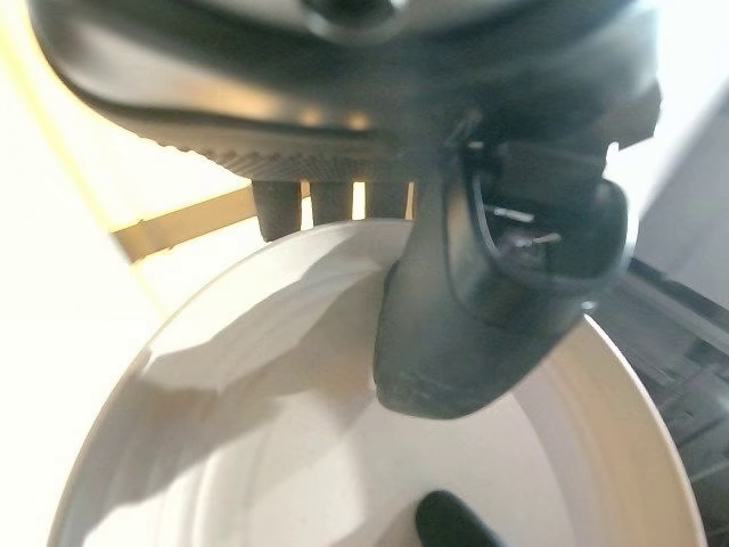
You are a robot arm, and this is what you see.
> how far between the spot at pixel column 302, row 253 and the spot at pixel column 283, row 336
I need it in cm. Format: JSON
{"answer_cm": 2.4}
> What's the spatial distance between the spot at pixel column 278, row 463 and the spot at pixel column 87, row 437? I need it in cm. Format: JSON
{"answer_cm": 4.3}
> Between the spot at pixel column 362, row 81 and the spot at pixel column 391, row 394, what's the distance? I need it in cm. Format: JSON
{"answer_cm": 7.4}
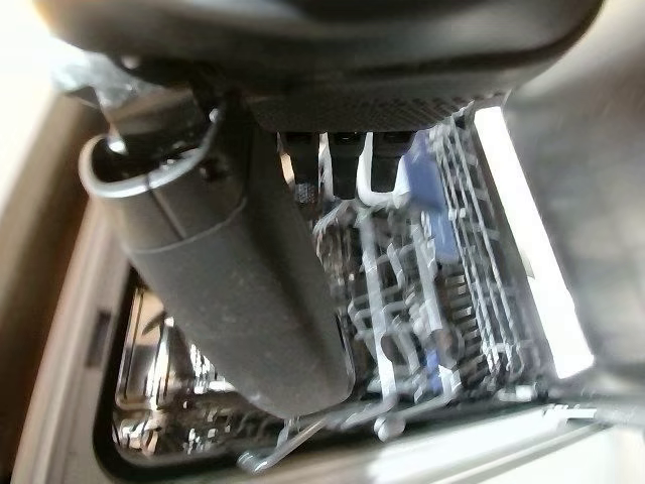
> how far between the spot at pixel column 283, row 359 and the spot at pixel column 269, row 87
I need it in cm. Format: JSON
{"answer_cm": 6.6}
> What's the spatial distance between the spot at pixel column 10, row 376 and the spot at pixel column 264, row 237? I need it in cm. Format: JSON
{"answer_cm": 17.2}
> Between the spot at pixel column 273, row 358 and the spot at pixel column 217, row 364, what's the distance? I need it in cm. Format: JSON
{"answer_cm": 1.6}
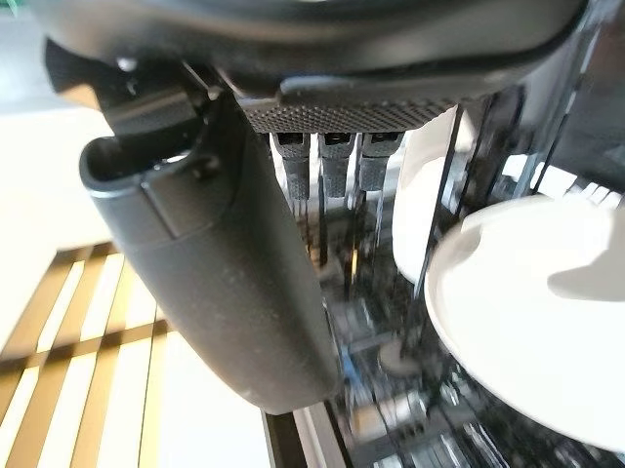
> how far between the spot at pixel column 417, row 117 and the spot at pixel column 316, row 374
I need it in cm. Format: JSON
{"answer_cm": 7.9}
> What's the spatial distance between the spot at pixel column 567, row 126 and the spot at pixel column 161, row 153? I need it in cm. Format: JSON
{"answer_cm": 32.2}
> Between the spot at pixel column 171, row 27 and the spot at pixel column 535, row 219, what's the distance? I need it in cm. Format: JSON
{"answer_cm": 31.3}
